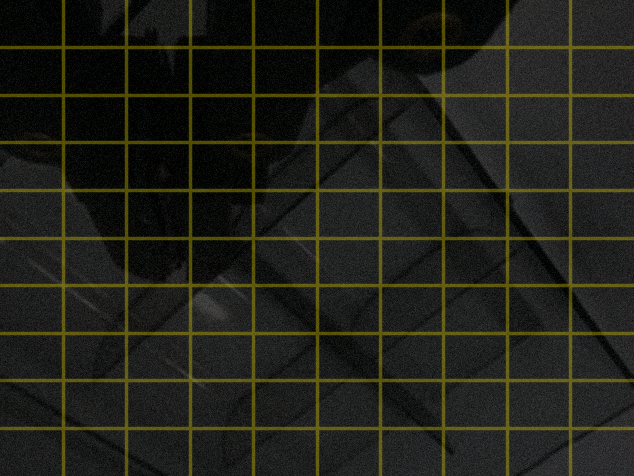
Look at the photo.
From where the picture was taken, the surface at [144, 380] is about 18.7 centimetres away.
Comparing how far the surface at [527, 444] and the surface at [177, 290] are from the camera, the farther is the surface at [527, 444].
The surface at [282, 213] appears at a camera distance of 15.2 centimetres.
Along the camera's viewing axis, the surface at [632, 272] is 22.0 centimetres out.
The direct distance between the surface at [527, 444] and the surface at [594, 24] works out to 13.2 centimetres.
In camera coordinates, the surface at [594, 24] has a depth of 17.3 centimetres.
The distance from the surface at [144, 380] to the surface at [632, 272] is 18.1 centimetres.
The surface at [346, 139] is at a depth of 15.2 centimetres.
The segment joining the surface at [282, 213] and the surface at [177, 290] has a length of 4.1 centimetres.
